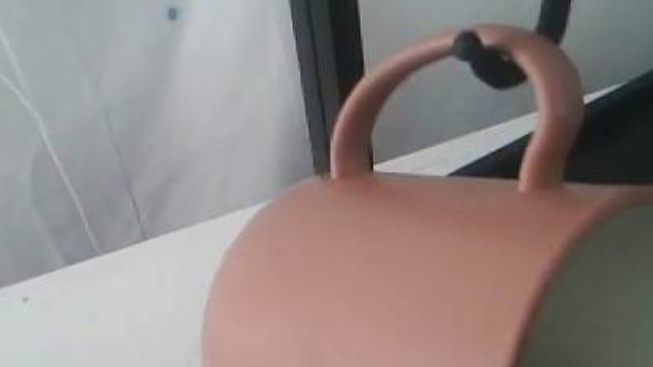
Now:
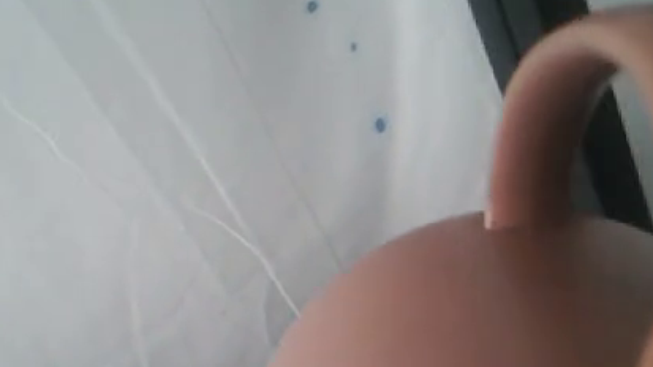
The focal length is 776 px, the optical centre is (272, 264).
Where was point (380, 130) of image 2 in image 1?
[172, 18]
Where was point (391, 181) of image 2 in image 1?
[174, 70]
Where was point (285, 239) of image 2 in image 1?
[64, 104]
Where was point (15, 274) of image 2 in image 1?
out of view
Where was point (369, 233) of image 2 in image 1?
[145, 115]
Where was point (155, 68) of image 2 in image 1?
out of view
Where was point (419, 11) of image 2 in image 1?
out of view
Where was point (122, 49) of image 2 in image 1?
out of view
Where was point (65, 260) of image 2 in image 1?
out of view
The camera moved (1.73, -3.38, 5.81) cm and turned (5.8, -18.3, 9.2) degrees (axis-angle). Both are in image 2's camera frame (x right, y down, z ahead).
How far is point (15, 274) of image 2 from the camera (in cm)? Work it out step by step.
Same point in image 1: out of view, so can't triangulate
Depth ≈ 63.7 cm
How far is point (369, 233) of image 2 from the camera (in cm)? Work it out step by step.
Same point in image 1: (145, 115)
Lens distortion: small
Without the rotation = (145, 115) rotated by (-5.8, 18.3, -9.2) degrees = (379, 198)
Shift in y = 198 - 233 = -35 px
Pixels from centre = 198 - 264 = -66 px
Depth = (focal length × move down - pixels from centre × move ahead) / shift = (776 × (-3.38) - (-66) × 5.81) / (-35) = (-2622.88 - (-383.46)) / (-35) = -2239.42 / (-35) = 64.0 cm
